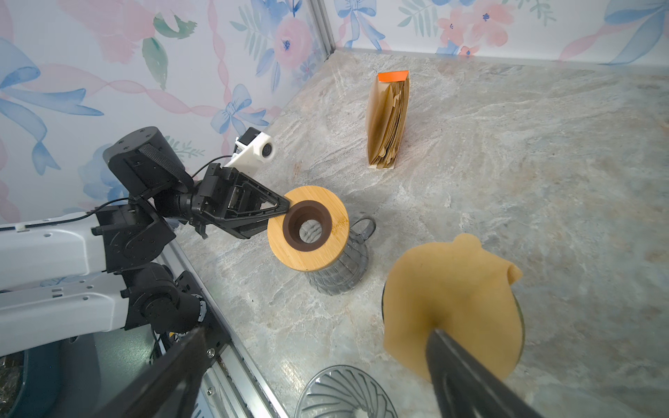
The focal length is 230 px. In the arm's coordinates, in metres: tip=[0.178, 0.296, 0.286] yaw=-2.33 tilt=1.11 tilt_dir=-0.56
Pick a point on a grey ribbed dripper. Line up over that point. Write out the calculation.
Grey ribbed dripper: pixel (344, 394)
Spot straight below the gripper: (390, 369)
Gap right in the picture ≈ -0.052 m
Gap up in the picture ≈ -0.024 m
Picture right, in the arm's axes = (cos(yaw), sin(yaw)) = (cos(-2.33), sin(-2.33)) = (-0.688, -0.725)
Picture up, in the arm's axes = (-sin(yaw), cos(yaw)) = (0.725, -0.688)
Move = gap right · picture right + gap up · picture up = -0.052 · (-0.688, -0.725) + (-0.024) · (0.725, -0.688) = (0.018, 0.054) m
Goal = tip + move = (0.178, 0.296) + (0.018, 0.054) = (0.196, 0.350) m
Distance to move = √(0.018² + 0.054²) = 0.057 m
Lined up before the move (within 0.02 m)? 0.057 ≥ 0.02, so no
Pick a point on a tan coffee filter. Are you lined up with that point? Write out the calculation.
Tan coffee filter: pixel (448, 296)
Spot straight below the gripper: (390, 369)
Gap right in the picture ≈ 0.073 m
Gap up in the picture ≈ 0.044 m
Picture right, in the arm's axes = (cos(yaw), sin(yaw)) = (cos(-2.33), sin(-2.33)) = (-0.688, -0.725)
Picture up, in the arm's axes = (-sin(yaw), cos(yaw)) = (0.725, -0.688)
Move = gap right · picture right + gap up · picture up = 0.073 · (-0.688, -0.725) + 0.044 · (0.725, -0.688) = (-0.018, -0.083) m
Goal = tip + move = (0.178, 0.296) + (-0.018, -0.083) = (0.160, 0.213) m
Distance to move = √((-0.018)² + (-0.083)²) = 0.085 m
Lined up (within 0.02 m)? 0.085 ≥ 0.02, so no
